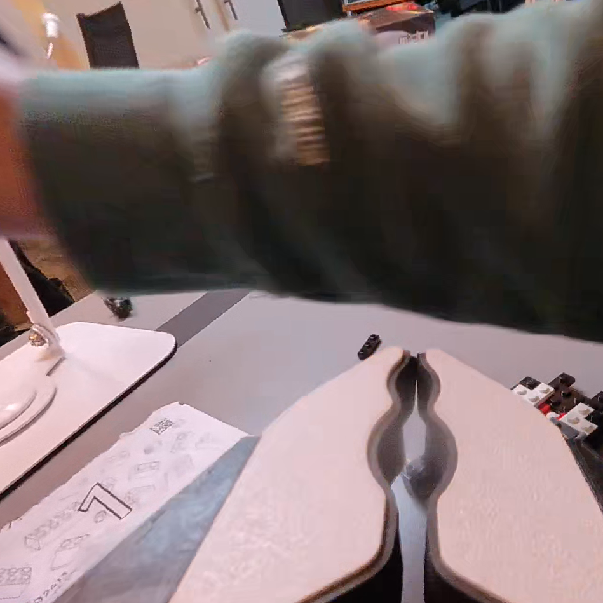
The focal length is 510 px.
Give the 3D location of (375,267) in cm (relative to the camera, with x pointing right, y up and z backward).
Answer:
(2.5, 0.9, -16.3)

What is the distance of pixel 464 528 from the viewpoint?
68mm

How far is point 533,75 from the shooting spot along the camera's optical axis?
0.144 m

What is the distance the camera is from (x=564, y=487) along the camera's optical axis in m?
0.072

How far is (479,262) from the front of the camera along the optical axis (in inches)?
6.11

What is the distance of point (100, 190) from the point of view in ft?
0.548

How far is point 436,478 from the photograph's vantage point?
0.223 metres

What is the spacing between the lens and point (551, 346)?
277mm

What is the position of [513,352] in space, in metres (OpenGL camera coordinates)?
(0.127, -0.031, -0.284)

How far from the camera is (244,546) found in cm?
7.2

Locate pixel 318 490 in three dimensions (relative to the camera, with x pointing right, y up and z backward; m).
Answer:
(0.003, -0.031, -0.080)

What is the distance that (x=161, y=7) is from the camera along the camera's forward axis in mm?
5213
